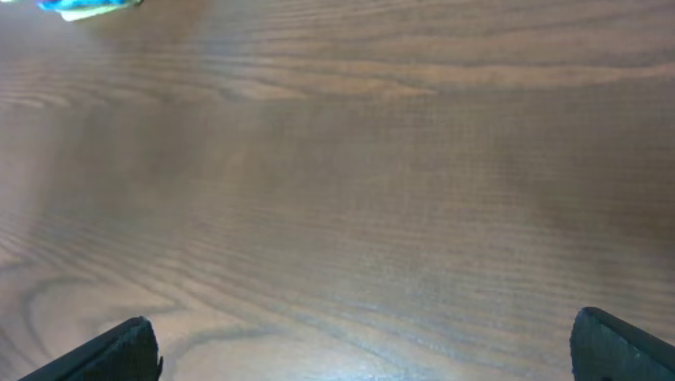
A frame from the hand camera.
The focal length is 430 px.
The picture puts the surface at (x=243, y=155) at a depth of 35.8 cm.
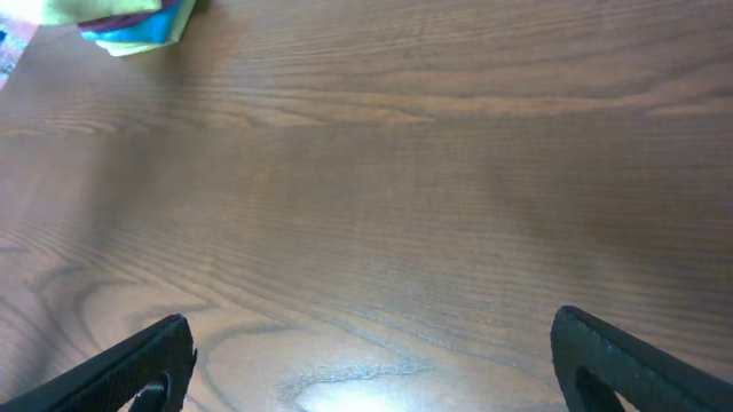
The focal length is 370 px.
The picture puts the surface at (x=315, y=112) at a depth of 35.7 cm.
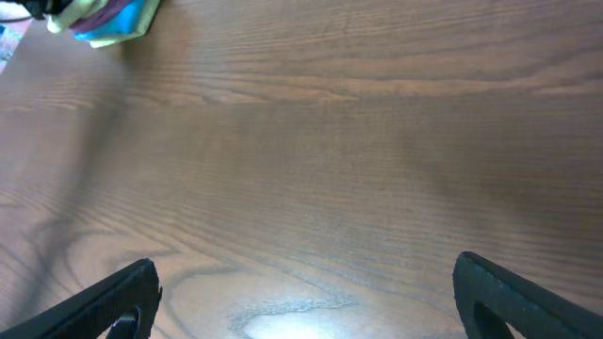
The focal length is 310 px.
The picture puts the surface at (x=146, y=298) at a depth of 8.9 cm.
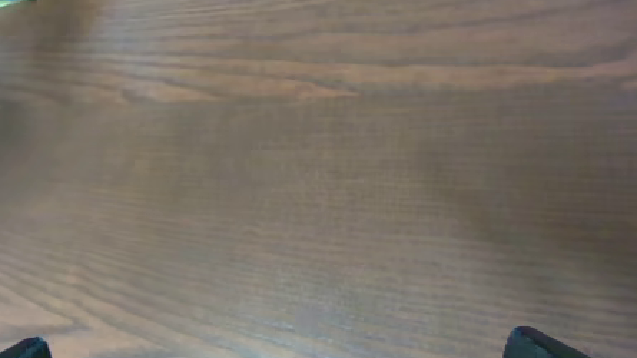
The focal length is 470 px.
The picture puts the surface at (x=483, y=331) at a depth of 22.9 cm.
